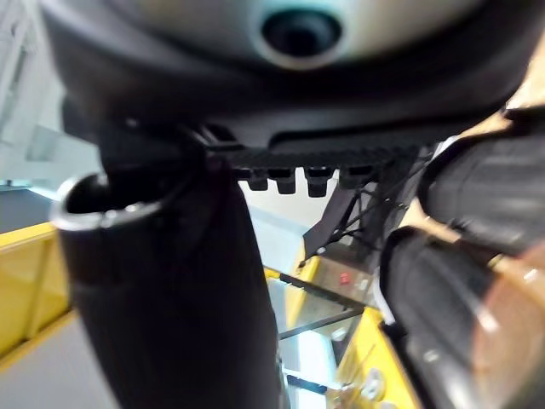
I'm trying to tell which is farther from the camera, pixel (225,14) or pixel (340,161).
pixel (340,161)
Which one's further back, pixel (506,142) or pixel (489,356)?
pixel (489,356)
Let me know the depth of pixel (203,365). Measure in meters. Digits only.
0.059
